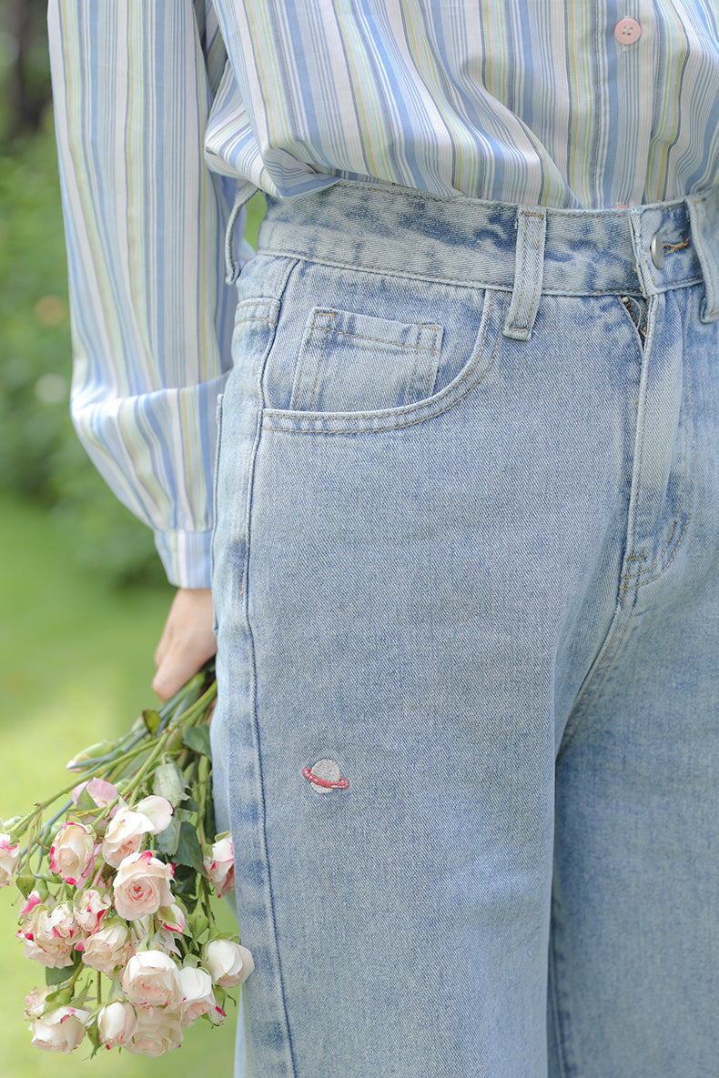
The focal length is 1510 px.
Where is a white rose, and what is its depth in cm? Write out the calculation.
Position in the image: (141, 886)
Opposite edges: (126, 920), (154, 857)
Size in pixels = sqrt((154 - 126)^2 + (920 - 857)^2) = 69 px
Physical size: about 3.1 cm
Distance from the camera = focal length * physical size / size in pixels = 1510 * 3.1 / 69 = 67.8 cm
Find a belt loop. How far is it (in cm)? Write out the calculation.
Position in the image: (527, 272)
Opposite edges: (519, 339), (535, 206)
Size in pixels = sqrt((535 - 519)^2 + (339 - 206)^2) = 134 px
Physical size: about 6.0 cm
Distance from the camera = focal length * physical size / size in pixels = 1510 * 6.0 / 134 = 67.6 cm
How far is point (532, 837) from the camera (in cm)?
70.0
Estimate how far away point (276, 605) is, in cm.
67.4
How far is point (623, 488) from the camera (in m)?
0.680
